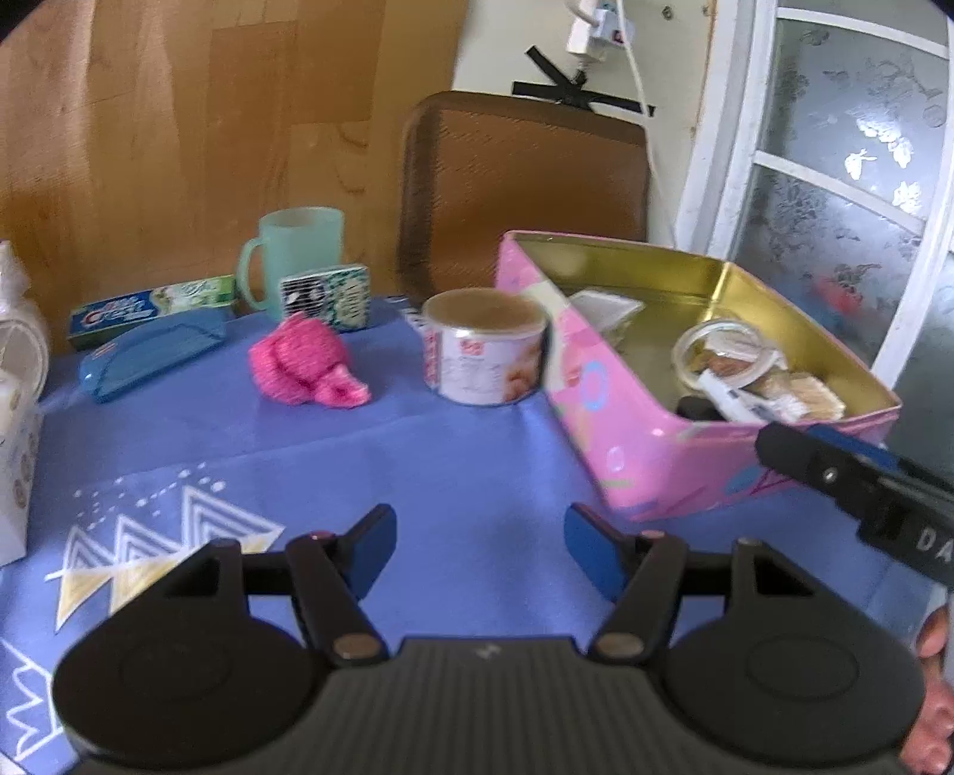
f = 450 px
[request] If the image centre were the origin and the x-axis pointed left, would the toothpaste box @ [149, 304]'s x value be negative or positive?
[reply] positive
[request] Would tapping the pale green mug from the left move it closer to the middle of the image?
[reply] yes
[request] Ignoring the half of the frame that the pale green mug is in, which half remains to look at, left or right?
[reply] right
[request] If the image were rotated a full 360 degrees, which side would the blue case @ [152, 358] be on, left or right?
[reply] left
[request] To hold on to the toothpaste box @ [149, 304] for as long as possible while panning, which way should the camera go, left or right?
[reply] left
